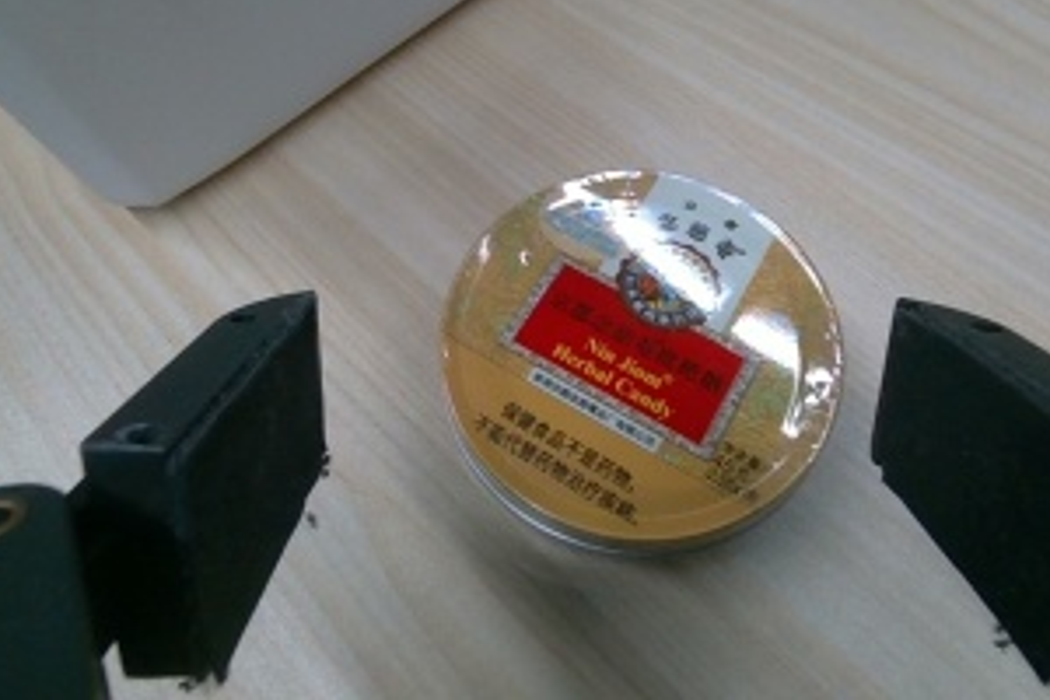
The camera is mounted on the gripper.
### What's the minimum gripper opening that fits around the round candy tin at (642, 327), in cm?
Roughly 6.6 cm.

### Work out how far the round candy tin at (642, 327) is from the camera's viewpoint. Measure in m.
Roughly 0.132 m.

